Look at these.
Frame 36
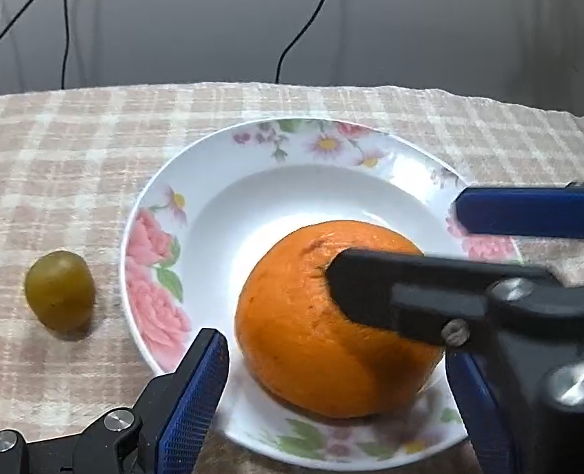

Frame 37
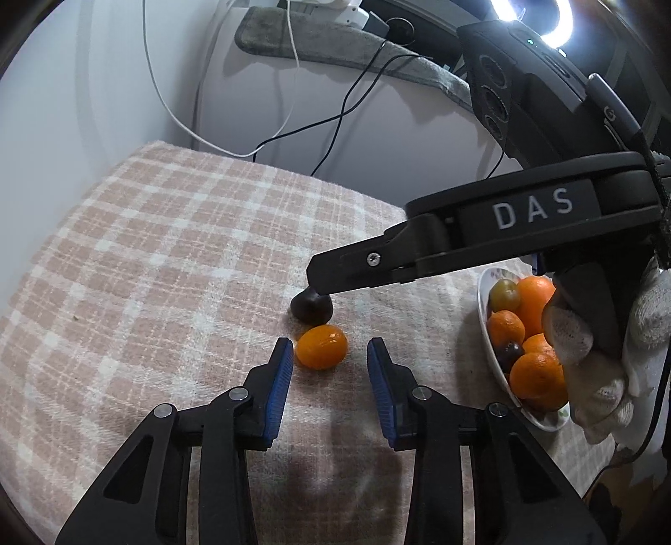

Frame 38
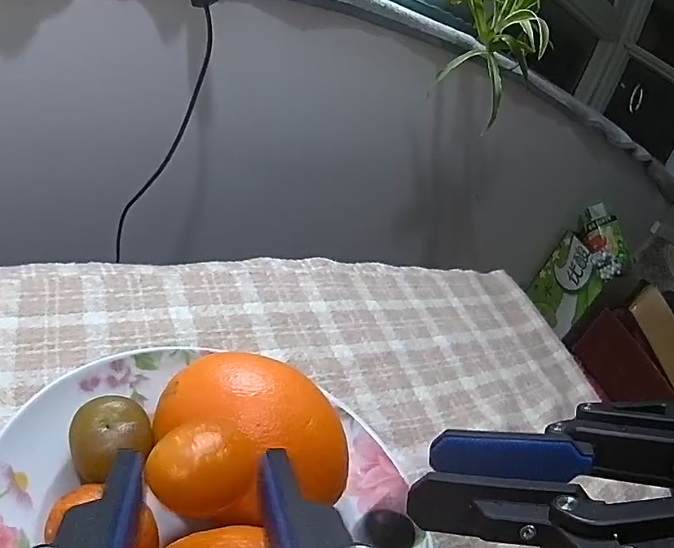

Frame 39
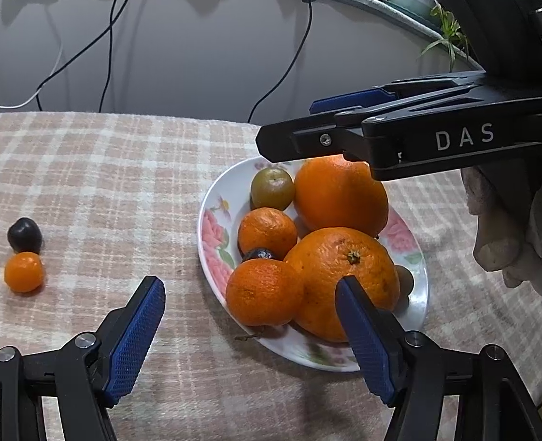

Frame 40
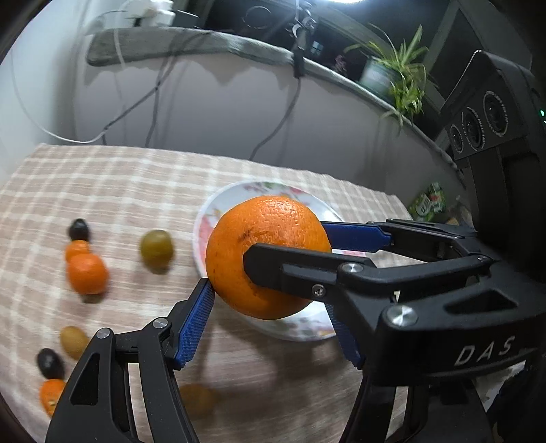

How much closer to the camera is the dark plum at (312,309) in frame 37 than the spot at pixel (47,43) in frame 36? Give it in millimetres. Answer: 234 millimeters.
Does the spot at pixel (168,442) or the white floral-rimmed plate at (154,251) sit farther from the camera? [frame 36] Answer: The white floral-rimmed plate at (154,251).
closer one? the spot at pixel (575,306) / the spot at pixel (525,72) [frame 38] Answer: The spot at pixel (525,72).
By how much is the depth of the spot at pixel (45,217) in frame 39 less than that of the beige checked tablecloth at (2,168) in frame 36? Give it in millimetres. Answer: 45 millimeters.
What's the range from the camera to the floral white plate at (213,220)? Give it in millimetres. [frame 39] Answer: 187 millimeters.
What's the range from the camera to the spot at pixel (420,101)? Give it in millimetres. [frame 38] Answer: 512 millimeters.
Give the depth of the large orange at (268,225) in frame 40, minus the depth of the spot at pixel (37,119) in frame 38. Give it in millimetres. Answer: -235 millimeters.
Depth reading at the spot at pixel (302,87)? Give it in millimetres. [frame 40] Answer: 377 millimeters.
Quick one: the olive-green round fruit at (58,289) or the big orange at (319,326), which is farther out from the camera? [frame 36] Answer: The olive-green round fruit.
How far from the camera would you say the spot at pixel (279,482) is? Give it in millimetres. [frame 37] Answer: 90 millimeters.
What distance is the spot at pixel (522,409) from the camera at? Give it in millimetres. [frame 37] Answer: 125 millimeters.
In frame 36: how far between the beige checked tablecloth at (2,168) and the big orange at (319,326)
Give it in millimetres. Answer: 223 millimeters.
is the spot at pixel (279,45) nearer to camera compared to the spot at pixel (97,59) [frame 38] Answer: No.
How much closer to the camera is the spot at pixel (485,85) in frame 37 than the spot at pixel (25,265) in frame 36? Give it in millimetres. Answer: 102 millimeters.
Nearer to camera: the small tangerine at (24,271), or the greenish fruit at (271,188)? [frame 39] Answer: The small tangerine.
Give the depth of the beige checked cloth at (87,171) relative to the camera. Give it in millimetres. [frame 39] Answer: 209 millimeters.
